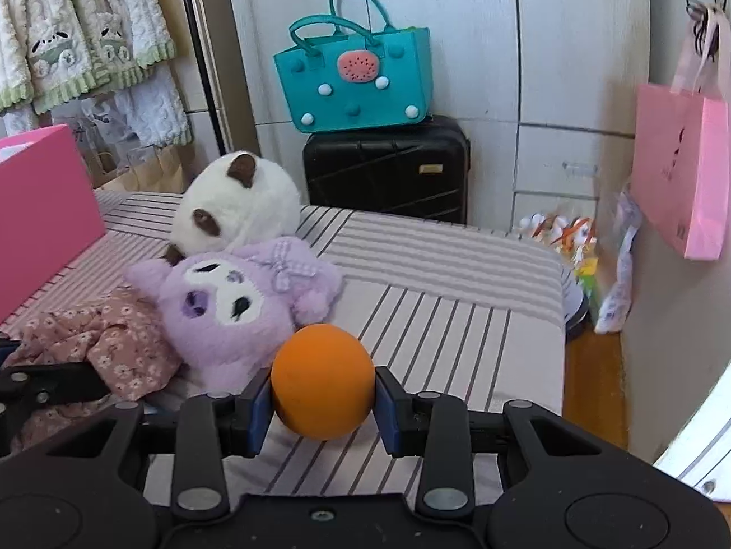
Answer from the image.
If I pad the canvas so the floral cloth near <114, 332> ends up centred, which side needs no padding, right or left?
Right

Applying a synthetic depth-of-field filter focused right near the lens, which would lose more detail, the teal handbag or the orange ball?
The teal handbag

